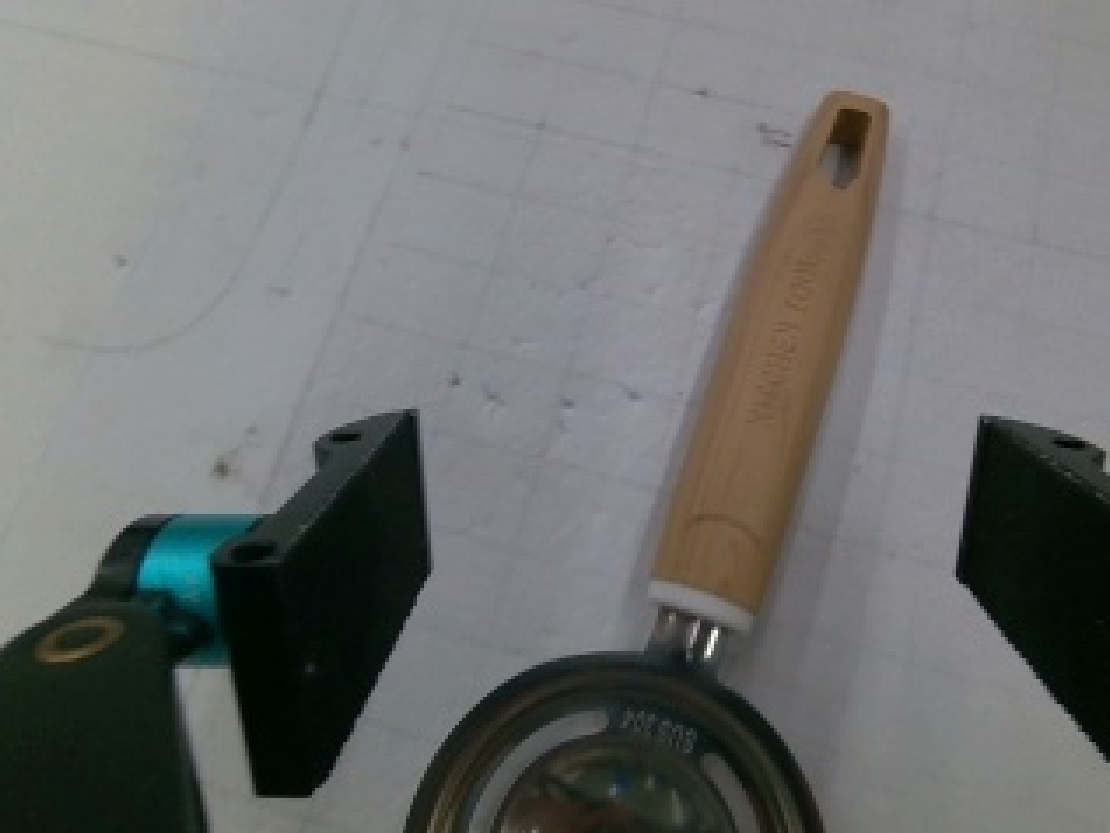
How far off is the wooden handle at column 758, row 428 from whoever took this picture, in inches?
It's roughly 5.7 in from the lens.

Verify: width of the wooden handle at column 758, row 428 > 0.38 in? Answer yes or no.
yes

